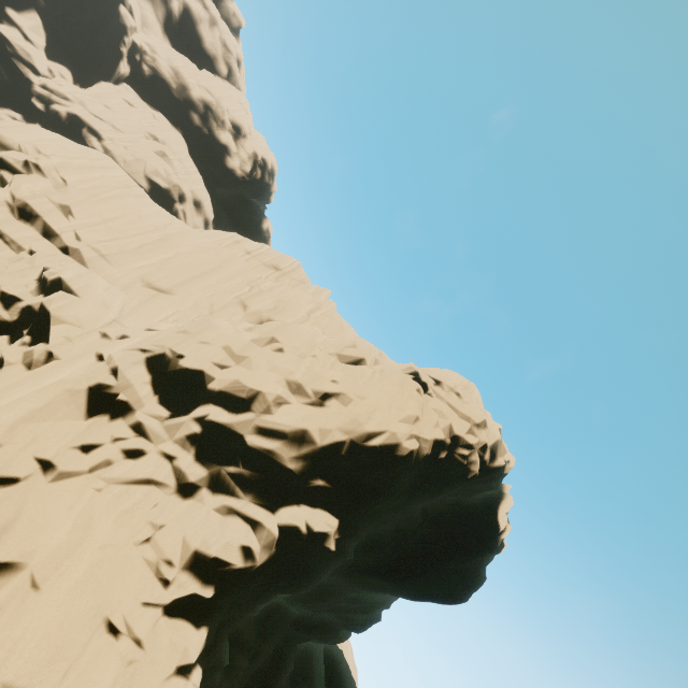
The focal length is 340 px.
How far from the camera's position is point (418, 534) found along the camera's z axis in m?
17.9

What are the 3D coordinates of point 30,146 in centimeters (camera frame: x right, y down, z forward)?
(-1907, -1201, 2094)

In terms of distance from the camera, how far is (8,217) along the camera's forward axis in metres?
18.0

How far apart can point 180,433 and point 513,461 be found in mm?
17027

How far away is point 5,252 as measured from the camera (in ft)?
56.5

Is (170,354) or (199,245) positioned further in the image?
(199,245)

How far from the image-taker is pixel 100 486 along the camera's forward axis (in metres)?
11.8

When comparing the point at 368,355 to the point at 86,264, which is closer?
the point at 368,355

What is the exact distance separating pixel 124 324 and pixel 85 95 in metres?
64.8

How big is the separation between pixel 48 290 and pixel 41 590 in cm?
1185

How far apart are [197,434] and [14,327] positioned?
9685 millimetres

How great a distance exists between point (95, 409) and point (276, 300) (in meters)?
14.1

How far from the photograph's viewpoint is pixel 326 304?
26.8 m

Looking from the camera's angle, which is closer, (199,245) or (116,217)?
(116,217)

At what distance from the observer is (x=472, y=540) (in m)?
18.3

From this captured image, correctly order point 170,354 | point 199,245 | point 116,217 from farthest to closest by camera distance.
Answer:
1. point 199,245
2. point 116,217
3. point 170,354

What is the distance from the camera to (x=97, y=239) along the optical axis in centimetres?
1983

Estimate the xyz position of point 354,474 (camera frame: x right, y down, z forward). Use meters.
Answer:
(0.39, 5.02, 13.22)

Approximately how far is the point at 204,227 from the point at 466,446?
74.4 metres

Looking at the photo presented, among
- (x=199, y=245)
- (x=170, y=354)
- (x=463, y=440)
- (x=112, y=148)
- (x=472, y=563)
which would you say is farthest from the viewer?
(x=112, y=148)

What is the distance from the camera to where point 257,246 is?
115 feet

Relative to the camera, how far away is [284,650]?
2206 cm

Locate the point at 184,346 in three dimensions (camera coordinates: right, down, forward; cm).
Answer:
(-665, 11, 1433)
